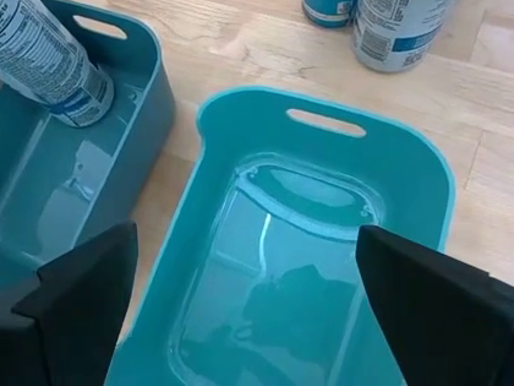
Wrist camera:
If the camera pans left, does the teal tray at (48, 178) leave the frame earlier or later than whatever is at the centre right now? Later
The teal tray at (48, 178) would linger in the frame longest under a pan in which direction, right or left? Left
